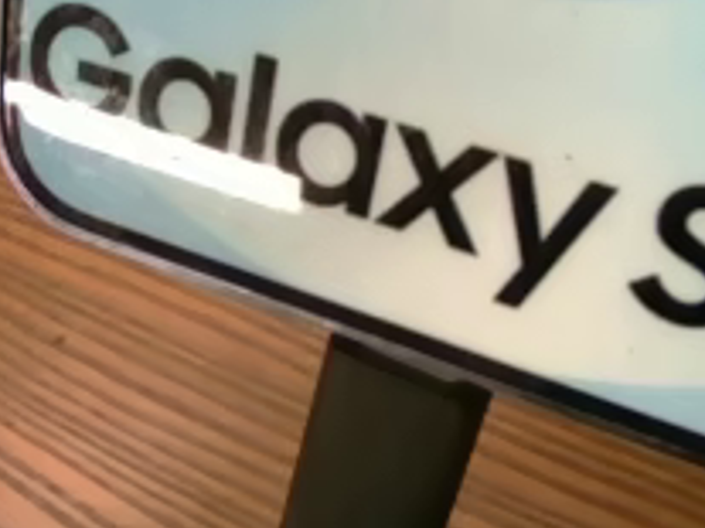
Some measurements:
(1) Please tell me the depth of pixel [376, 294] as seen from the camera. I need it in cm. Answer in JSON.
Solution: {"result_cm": 7.0}
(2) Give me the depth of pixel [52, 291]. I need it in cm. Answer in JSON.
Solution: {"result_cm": 39.6}
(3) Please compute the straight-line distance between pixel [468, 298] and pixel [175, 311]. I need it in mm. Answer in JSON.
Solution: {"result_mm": 314}
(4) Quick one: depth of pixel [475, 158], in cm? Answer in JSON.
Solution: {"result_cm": 6.4}
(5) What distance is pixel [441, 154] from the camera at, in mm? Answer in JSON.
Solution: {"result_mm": 65}
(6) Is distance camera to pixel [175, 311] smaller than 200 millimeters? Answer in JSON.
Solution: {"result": false}
